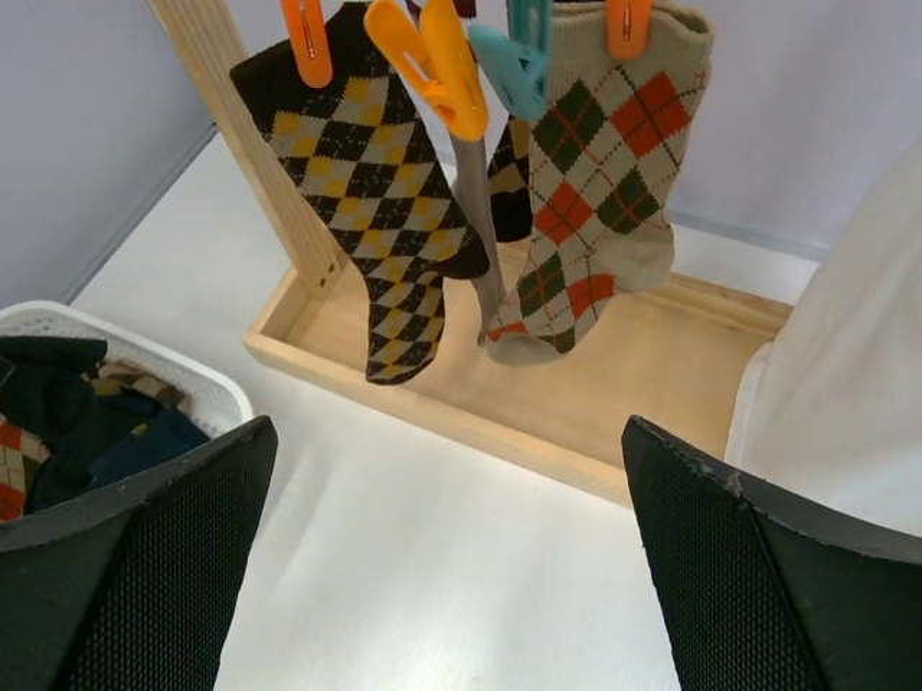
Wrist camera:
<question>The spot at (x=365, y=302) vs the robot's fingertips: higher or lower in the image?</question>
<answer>higher</answer>
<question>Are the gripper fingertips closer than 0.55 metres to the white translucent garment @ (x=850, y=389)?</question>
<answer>yes</answer>
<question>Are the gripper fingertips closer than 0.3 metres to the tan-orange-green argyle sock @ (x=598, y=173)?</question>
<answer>yes</answer>
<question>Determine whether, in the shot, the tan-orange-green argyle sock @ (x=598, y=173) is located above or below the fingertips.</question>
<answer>above</answer>
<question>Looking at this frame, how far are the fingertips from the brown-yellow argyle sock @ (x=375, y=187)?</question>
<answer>0.197 metres</answer>
